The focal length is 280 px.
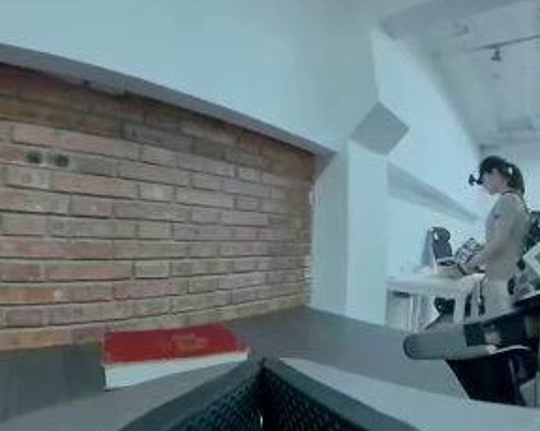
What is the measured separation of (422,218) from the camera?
8.555ft

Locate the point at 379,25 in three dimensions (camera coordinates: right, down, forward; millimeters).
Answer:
(572, -986, 1259)

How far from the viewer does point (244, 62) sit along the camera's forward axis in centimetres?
91.8

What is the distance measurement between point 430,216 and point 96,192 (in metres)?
3.01

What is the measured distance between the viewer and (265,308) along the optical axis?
1.13 meters

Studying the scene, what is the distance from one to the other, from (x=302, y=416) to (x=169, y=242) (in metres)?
0.85

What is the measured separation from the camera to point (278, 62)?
1032 millimetres

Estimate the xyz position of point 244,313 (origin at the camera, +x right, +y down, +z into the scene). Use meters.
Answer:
(-0.097, 0.383, 1.062)

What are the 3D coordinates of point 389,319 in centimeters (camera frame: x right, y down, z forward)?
(83.3, 72.7, 183.7)

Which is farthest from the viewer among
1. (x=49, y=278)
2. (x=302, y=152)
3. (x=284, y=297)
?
(x=302, y=152)

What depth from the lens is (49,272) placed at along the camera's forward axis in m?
0.62

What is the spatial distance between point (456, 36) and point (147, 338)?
3.44m

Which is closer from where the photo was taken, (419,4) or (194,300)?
(194,300)

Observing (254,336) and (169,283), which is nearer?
(254,336)

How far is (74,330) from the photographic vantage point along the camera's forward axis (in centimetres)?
65.0

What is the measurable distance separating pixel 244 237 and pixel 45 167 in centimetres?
70.2

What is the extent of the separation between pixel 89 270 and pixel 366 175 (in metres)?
1.24

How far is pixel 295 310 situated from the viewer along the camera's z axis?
101.3 centimetres

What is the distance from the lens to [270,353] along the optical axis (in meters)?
0.62

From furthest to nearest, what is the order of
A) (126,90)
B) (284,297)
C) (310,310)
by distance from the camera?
(284,297) > (310,310) > (126,90)

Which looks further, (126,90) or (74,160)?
(126,90)

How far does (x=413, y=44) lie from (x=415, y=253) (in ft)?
6.62

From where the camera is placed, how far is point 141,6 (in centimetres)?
66.1
